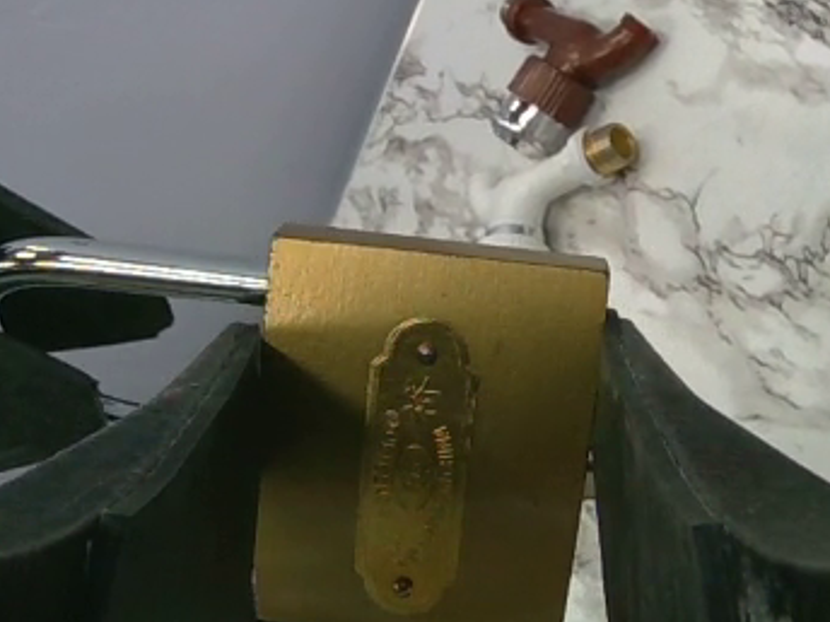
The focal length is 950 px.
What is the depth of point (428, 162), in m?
0.579
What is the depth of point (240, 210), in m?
0.686
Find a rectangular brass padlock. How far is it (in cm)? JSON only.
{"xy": [430, 367], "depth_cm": 12.3}
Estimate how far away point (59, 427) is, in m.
0.159
